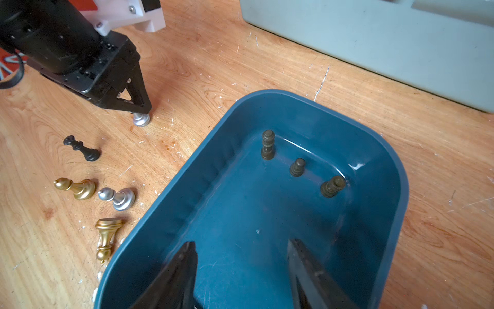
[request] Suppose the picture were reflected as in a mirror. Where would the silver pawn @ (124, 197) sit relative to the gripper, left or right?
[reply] right
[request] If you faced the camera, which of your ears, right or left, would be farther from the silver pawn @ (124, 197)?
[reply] left
